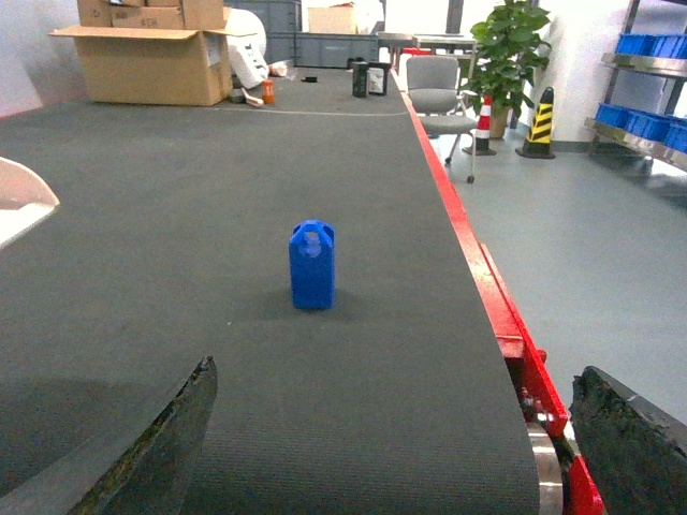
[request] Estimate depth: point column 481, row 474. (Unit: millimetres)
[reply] Somewhere near 326 millimetres.
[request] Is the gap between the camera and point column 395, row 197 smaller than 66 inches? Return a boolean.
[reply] True
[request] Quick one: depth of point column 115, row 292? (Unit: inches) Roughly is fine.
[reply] About 20 inches from the camera.
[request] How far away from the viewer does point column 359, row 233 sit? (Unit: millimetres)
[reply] It's roughly 672 millimetres from the lens.
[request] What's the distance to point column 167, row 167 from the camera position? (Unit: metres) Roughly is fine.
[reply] I'd say 0.94 metres.
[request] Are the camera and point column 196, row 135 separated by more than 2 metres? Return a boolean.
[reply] False
